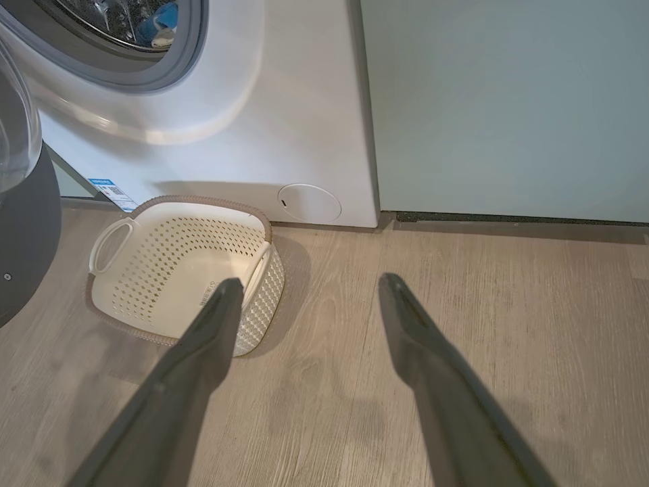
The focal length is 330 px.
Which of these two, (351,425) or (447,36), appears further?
(351,425)

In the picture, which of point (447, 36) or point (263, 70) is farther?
point (263, 70)

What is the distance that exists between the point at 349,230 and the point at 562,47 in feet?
1.308

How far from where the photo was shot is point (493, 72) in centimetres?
30.5

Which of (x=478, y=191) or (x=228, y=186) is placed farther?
(x=228, y=186)

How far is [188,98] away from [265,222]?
192mm

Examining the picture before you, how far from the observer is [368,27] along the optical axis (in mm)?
293

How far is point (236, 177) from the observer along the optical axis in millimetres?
527

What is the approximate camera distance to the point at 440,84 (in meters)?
0.326

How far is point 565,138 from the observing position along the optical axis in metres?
0.349

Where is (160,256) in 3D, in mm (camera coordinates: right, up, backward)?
(-310, -23, -612)

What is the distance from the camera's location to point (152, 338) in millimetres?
422

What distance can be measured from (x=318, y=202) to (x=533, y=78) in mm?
324

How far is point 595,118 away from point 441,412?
0.383m

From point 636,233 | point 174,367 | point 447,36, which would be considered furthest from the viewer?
point 636,233

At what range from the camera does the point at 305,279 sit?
580 mm

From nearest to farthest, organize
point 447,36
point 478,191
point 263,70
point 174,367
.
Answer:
1. point 174,367
2. point 447,36
3. point 263,70
4. point 478,191

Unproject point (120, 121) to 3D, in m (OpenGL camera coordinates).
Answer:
(-0.311, 0.186, -0.484)

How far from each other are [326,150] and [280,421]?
1.249 ft

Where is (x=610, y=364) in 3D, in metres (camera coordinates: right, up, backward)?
(0.362, -0.154, -0.422)

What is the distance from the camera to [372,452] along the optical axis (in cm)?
42.3

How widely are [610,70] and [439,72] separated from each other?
14.2 centimetres

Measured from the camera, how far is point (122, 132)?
499mm
